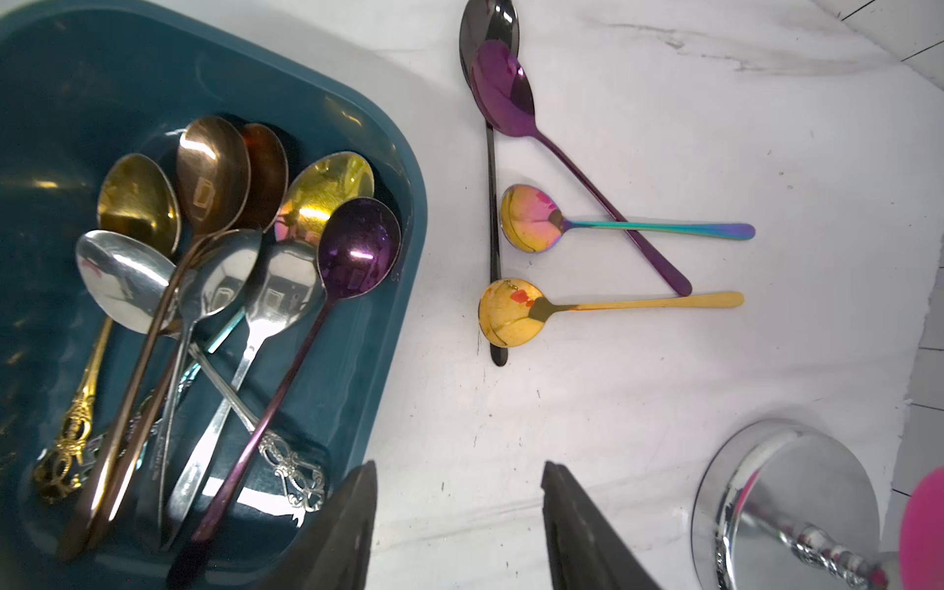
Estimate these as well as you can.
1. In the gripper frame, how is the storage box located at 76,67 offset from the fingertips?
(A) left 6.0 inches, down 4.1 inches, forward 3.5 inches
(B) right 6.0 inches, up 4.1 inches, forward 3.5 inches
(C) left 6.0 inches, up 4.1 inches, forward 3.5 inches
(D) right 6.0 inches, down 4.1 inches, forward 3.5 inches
(C) left 6.0 inches, up 4.1 inches, forward 3.5 inches
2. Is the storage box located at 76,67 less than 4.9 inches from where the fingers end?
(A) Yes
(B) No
(B) No
